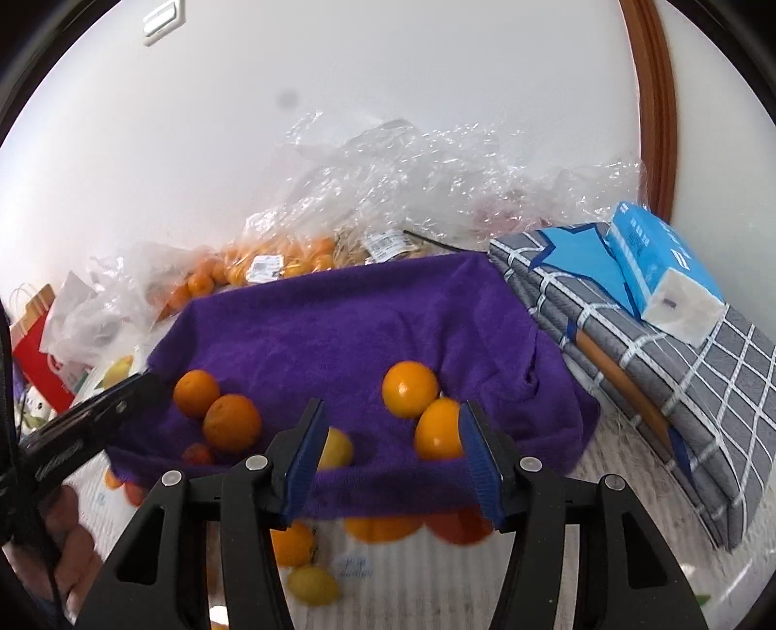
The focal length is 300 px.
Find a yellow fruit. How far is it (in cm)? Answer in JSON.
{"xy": [411, 388], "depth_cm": 17.1}
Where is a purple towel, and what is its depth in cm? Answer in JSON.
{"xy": [284, 344], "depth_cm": 25.9}
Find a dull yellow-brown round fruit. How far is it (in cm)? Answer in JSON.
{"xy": [308, 578], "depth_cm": 10.0}
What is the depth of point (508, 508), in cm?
6.2
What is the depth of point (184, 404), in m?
0.185
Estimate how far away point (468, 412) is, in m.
0.105
